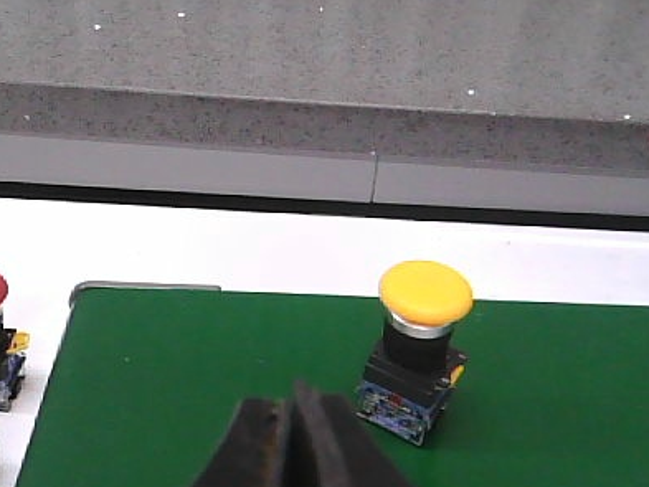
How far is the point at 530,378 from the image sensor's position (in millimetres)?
400

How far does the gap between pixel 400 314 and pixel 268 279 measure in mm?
244

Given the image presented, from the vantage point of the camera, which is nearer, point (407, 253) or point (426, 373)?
point (426, 373)

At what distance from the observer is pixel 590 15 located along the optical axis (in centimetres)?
75.7

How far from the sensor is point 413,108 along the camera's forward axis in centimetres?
57.5

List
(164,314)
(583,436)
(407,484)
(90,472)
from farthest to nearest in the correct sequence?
(164,314), (583,436), (90,472), (407,484)

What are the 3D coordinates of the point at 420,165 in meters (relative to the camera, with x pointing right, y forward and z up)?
(0.071, 0.610, 0.058)

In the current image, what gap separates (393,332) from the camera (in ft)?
1.095

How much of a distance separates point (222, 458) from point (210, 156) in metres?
0.521

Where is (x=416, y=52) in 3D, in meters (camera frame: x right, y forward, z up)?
(0.074, 0.657, 0.153)

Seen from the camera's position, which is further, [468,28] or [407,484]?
[468,28]

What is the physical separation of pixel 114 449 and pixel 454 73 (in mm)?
406

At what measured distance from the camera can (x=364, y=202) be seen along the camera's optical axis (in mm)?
635

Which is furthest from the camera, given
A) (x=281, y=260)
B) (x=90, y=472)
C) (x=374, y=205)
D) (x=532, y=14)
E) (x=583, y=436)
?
(x=532, y=14)

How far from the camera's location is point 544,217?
645 millimetres

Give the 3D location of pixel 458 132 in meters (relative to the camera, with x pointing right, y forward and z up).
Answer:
(0.095, 0.587, 0.079)

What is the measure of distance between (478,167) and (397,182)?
6.0cm

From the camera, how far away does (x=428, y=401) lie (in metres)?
0.339

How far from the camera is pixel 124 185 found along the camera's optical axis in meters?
0.622

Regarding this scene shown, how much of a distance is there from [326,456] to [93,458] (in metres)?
0.267

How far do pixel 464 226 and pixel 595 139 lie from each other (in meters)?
0.111

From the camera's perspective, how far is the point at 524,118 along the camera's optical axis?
0.578 m

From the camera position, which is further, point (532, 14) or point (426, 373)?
point (532, 14)
